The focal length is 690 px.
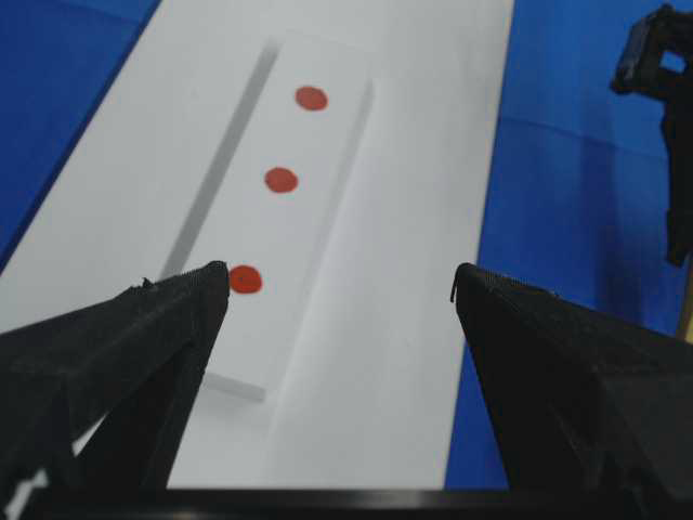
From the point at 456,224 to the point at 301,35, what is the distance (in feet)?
0.491

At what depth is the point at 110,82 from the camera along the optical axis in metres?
0.404

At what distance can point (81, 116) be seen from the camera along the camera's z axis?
1.270 ft

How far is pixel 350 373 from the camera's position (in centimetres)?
32.6

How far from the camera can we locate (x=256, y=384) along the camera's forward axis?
0.973 ft

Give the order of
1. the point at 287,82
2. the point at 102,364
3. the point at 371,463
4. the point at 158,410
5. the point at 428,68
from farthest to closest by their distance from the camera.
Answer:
the point at 428,68
the point at 287,82
the point at 371,463
the point at 158,410
the point at 102,364

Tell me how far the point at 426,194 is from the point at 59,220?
19.6 centimetres

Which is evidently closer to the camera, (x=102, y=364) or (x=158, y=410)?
(x=102, y=364)

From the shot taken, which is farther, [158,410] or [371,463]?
[371,463]

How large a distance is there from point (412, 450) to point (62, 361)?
0.775ft

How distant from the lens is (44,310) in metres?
0.320

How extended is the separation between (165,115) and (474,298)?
28.9 centimetres

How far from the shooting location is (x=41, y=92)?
39.1 cm

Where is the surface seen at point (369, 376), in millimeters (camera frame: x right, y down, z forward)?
(16, 57, 327)

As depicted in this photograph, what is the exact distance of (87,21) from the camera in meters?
0.426

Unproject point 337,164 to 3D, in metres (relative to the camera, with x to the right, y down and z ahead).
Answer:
(0.001, -0.049, 0.368)

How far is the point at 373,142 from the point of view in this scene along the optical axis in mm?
404

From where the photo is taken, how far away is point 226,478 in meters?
0.292

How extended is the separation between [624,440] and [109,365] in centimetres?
7.2

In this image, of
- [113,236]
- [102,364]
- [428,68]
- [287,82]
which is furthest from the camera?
[428,68]

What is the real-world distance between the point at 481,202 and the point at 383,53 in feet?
0.407

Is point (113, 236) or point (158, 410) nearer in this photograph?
point (158, 410)

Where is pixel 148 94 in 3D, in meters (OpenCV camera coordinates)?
(-0.108, -0.094, 0.399)
